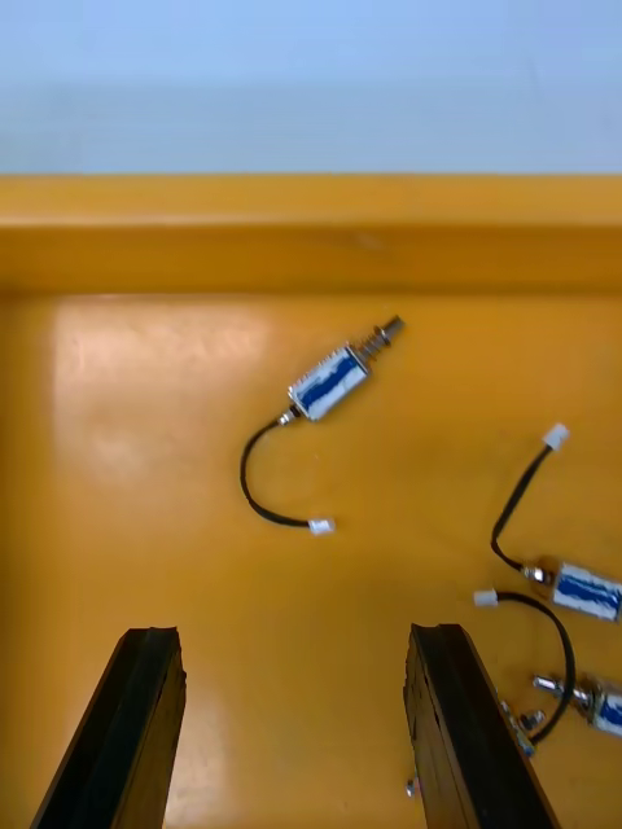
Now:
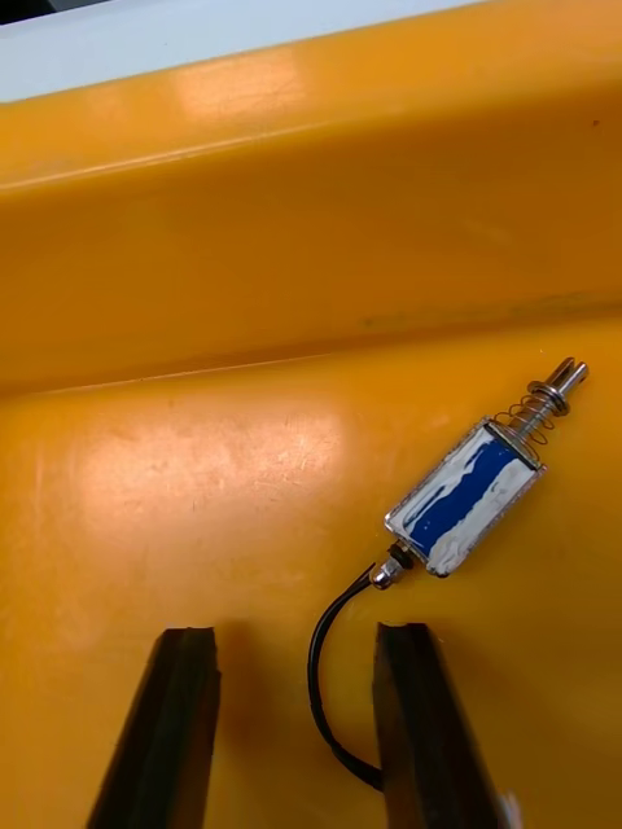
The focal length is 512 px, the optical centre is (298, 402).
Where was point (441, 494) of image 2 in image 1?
[318, 380]
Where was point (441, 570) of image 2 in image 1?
[313, 418]
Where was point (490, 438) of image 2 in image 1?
[346, 355]
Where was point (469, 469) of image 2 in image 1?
[334, 370]
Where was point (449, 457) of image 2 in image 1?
[324, 362]
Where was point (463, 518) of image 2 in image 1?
[327, 393]
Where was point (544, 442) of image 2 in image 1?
[375, 359]
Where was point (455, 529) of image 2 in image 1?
[322, 398]
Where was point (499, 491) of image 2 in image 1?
[347, 382]
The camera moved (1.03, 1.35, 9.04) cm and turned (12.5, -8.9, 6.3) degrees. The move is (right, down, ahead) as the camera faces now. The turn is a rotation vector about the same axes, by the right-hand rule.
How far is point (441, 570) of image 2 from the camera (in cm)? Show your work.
Same point in image 1: (313, 418)
Lens distortion: small
With the camera's turn undone = (313, 418) rotated by (-12.5, 8.9, -6.3) degrees = (404, 527)
Shift in y = 527 - 570 = -43 px
Pixels from centre = 527 - 402 = 125 px
Depth = (focal length · move down - pixels from centre · move ahead) / shift = (512 · 1.35 - 125 · 9.04) / (-43) = (691.2 - 1130) / (-43) = -438.8 / (-43) = 10.2 cm
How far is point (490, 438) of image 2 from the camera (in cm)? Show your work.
Same point in image 1: (346, 355)
Lens distortion: small
With the camera's turn undone = (346, 355) rotated by (-12.5, 8.9, -6.3) degrees = (429, 458)
Shift in x = 429 - 490 = -61 px
Pixels from centre = 429 - 298 = 131 px
Depth = (focal length · move right - pixels from centre · move ahead) / shift = (512 · 1.03 - 131 · 9.04) / (-61) = (527.36 - 1184.24) / (-61) = -656.88 / (-61) = 10.8 cm
